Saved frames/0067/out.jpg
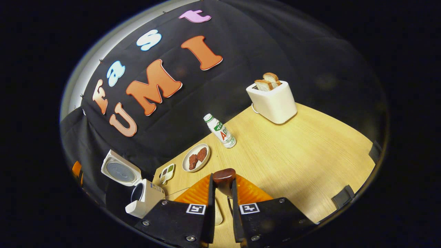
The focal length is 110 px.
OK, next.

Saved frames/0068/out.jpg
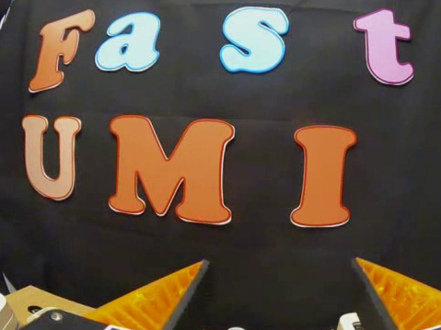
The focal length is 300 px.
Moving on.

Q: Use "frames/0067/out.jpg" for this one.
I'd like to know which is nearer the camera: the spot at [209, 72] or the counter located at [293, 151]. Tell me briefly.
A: Looks like the counter located at [293, 151].
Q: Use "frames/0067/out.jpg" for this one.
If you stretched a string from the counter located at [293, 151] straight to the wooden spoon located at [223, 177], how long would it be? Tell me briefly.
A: Around 10.9 inches.
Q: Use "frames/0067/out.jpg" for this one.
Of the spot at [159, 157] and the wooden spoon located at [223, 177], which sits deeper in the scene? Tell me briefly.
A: Farther: the spot at [159, 157]
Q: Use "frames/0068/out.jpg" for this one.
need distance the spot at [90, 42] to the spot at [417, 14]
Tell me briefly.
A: Straight line: 44.7 inches.
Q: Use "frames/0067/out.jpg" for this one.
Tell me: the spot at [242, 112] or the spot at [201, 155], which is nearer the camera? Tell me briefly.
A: Closer: the spot at [201, 155]
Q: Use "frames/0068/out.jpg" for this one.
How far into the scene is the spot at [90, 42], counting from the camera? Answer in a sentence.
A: That's 33.8 inches.
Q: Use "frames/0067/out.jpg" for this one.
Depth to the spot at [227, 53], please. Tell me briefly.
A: Around 22.3 inches.
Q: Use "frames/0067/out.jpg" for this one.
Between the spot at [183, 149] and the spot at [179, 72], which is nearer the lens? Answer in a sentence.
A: The spot at [179, 72] sits closer.
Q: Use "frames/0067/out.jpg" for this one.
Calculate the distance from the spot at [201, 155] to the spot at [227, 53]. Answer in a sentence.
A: It comes to 28.9 inches.
